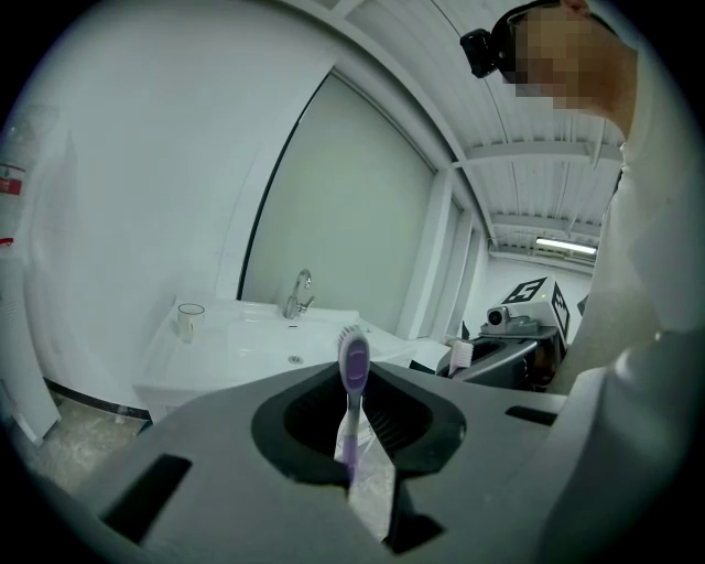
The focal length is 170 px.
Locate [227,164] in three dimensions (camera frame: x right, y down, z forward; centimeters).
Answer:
(-53.7, -49.2, 52.2)

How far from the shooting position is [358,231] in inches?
47.59

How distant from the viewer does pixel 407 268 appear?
5.465 ft

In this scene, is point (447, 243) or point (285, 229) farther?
point (447, 243)

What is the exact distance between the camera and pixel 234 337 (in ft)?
1.671

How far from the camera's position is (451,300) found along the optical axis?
230.2 centimetres

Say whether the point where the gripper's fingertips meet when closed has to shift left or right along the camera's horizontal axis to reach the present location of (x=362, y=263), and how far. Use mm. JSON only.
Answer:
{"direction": "right", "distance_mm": 63}

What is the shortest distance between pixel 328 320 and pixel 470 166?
2467mm

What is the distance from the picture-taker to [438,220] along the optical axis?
168.0cm

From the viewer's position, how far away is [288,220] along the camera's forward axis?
88.8cm

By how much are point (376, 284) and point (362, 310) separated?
0.244 m

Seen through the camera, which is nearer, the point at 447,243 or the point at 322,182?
the point at 322,182

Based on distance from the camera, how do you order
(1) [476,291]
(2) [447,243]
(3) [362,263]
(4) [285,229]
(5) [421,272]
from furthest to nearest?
(1) [476,291]
(2) [447,243]
(5) [421,272]
(3) [362,263]
(4) [285,229]

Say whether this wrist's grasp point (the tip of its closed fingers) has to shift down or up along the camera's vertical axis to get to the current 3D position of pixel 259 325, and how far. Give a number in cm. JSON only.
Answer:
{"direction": "down", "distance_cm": 14.1}

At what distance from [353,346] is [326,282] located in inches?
40.99

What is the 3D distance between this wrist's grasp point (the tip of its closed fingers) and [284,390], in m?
0.062

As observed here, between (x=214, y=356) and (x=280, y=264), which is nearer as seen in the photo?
(x=214, y=356)

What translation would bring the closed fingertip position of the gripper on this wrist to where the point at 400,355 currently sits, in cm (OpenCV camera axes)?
(20.0, 28.3, 58.1)

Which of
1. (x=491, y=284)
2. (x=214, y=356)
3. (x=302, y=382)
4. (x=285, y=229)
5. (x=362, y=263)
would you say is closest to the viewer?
(x=302, y=382)

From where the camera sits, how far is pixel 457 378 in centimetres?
10.8

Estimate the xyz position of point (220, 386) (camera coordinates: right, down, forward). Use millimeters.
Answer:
(-270, 216, 250)

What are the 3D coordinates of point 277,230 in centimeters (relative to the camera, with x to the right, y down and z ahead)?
(-42.7, -27.5, 86.0)

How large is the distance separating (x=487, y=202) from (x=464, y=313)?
2.125 metres

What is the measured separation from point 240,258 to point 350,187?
0.871 metres

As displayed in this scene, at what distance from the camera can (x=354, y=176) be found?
1.105 metres

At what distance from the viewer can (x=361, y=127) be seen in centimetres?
106.0

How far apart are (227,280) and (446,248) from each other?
8.549ft
